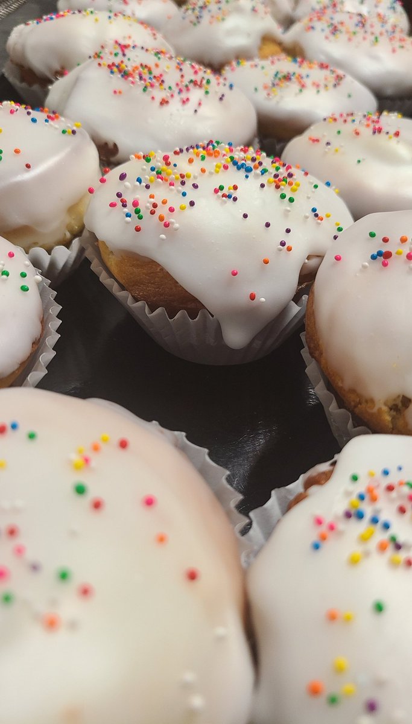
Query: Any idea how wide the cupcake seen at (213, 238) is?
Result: About 64 millimetres across.
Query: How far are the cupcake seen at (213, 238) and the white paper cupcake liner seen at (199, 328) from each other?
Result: ~27 millimetres
